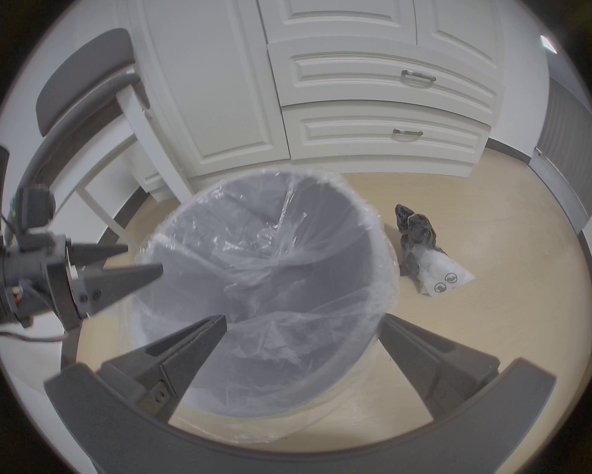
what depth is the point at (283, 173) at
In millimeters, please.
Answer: About 175 mm
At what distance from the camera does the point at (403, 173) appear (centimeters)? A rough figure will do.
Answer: About 53 cm
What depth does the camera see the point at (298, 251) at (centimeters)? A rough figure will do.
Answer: About 19 cm
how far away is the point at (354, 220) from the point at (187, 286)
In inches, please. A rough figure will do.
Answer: About 7 in
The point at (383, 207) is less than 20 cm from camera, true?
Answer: No
